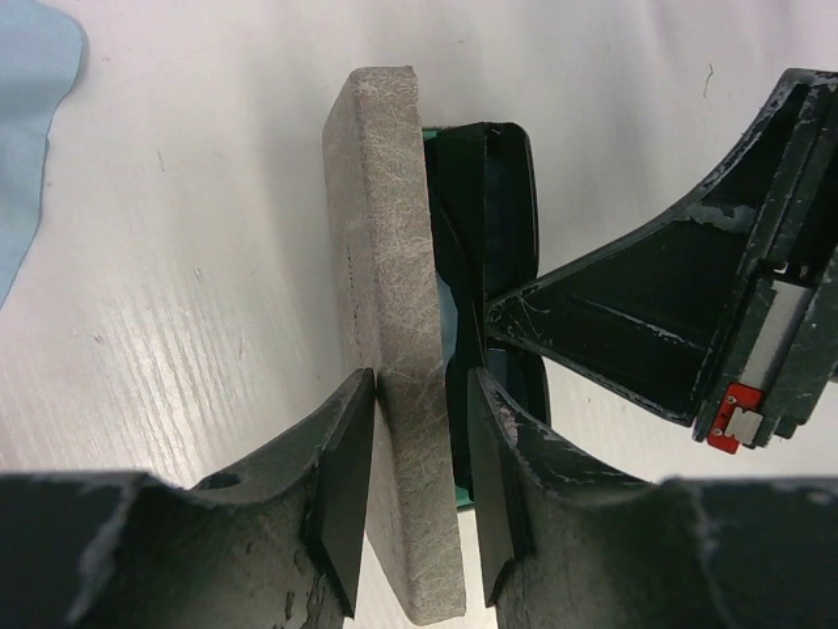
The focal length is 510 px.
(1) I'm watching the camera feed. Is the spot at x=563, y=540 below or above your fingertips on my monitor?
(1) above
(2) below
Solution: 2
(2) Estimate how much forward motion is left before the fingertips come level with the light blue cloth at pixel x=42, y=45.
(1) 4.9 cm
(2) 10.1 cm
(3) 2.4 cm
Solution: 2
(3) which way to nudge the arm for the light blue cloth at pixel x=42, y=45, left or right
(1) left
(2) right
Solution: 1
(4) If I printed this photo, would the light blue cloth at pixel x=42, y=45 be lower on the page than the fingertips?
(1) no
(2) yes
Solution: 1
